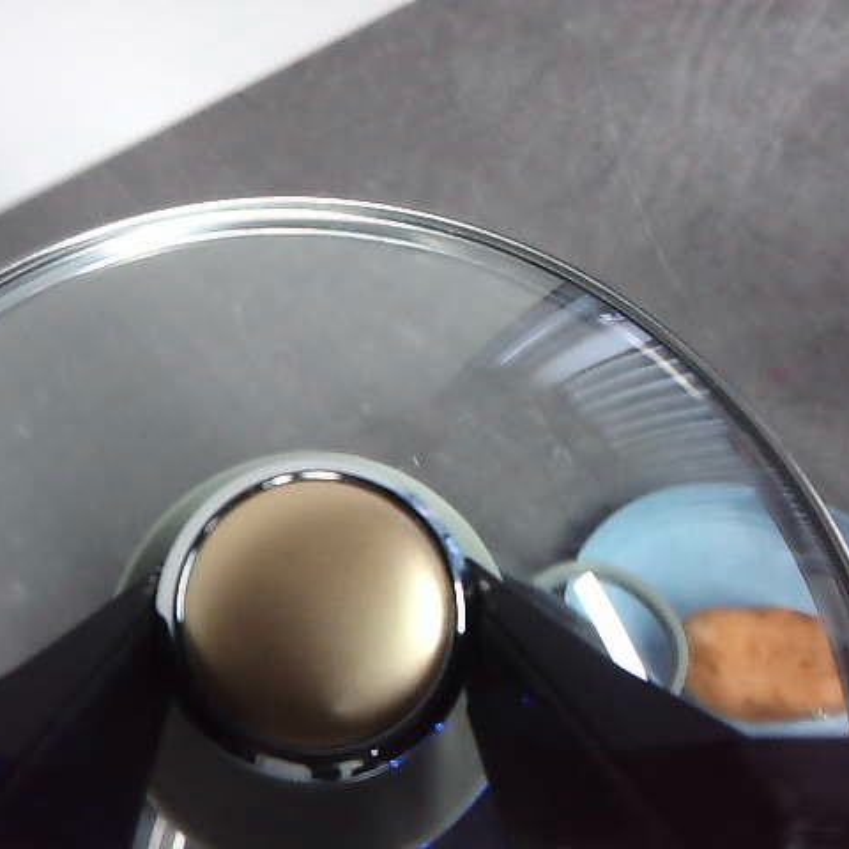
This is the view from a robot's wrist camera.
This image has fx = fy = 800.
> Determine the vertical component, in the gripper camera image, of the lid located at (269, 533)'s offset from the gripper's pointing line. [cm] Round it. Count down as positive.
-2
